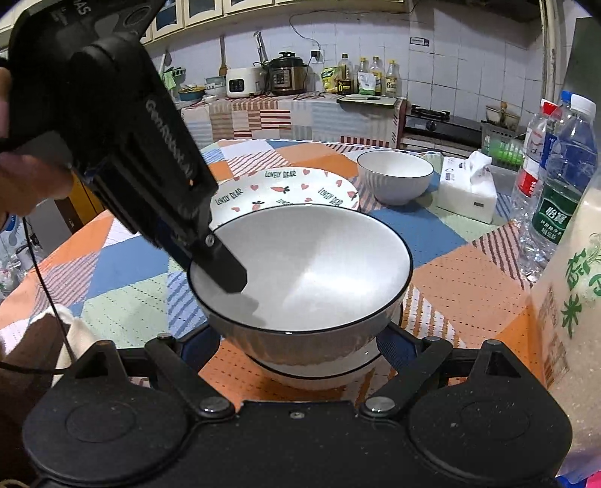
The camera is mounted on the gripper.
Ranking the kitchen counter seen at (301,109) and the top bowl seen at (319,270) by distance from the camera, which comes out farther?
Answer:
The kitchen counter.
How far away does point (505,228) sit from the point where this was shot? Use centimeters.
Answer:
Approximately 33.9cm.
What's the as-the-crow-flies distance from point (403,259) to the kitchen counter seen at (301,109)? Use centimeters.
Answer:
Approximately 139.9cm.
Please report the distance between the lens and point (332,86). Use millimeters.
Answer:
Approximately 1475mm.
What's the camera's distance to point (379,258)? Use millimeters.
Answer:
Approximately 163mm.
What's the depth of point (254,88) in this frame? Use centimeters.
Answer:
Approximately 150.4cm.
